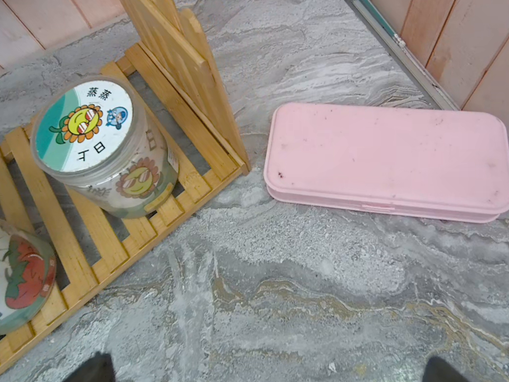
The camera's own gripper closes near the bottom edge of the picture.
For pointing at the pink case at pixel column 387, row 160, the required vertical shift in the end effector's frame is down.
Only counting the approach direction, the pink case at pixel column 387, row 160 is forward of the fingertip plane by 0.203m.
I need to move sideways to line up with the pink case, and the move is 0.102m to the right.
